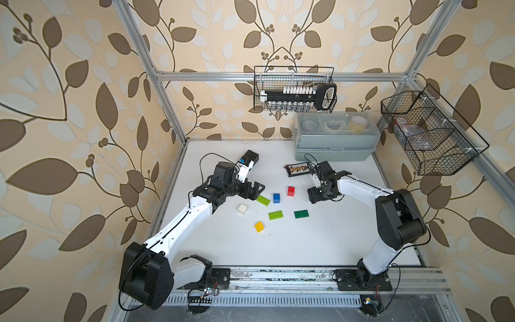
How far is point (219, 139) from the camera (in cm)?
127.0
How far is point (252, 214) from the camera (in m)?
0.923
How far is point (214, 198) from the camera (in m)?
0.566
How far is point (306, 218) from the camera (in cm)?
91.9
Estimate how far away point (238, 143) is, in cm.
121.9
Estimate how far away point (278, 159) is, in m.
1.134
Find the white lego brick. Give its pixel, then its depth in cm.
(242, 209), 90.4 cm
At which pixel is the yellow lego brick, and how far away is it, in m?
(259, 225), 0.868 m
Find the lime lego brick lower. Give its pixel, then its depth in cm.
(275, 215), 91.6 cm
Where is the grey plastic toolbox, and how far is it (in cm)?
(317, 136), 96.0 cm
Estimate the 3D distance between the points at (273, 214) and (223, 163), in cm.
38.6
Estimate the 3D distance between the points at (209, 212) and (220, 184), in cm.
10.0
